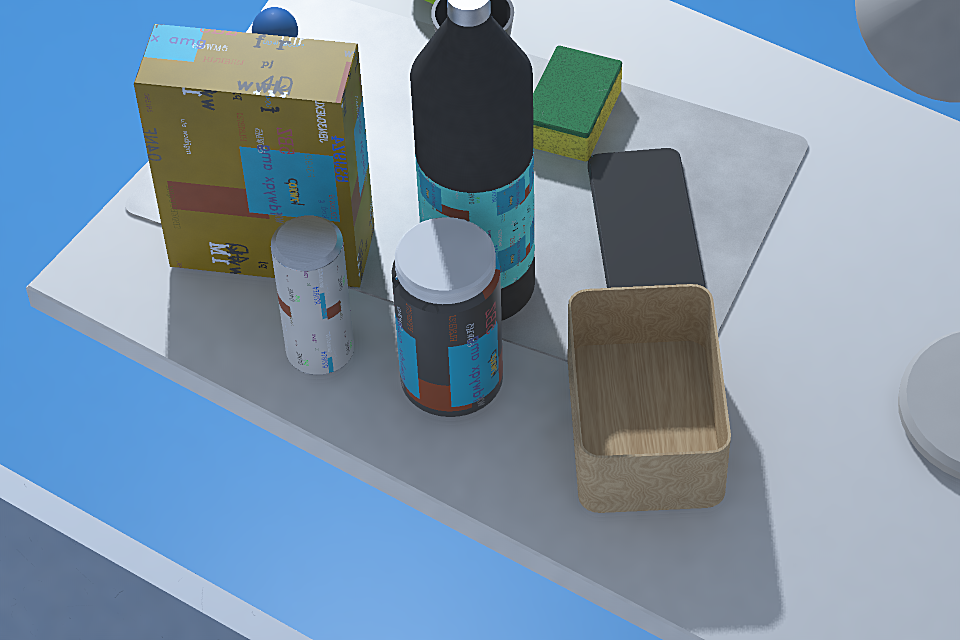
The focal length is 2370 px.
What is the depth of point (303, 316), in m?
1.765
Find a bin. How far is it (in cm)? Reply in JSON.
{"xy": [647, 398], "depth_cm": 179.8}
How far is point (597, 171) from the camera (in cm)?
193.6
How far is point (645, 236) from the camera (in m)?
1.891
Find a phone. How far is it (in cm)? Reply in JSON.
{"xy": [644, 219], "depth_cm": 190.2}
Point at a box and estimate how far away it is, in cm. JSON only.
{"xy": [253, 144], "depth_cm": 176.2}
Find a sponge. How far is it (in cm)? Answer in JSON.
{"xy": [574, 101], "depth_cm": 194.9}
